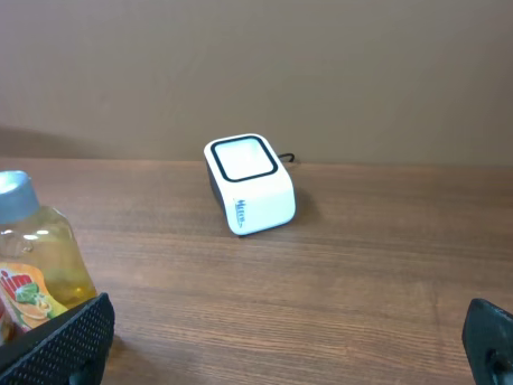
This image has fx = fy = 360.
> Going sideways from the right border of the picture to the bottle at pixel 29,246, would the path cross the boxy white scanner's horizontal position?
Yes.
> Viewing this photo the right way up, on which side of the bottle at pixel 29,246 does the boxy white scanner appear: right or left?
Right.
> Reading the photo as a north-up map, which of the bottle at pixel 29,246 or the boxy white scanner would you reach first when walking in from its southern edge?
The bottle.
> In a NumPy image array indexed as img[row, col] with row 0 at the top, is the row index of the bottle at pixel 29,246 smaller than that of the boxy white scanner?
No.
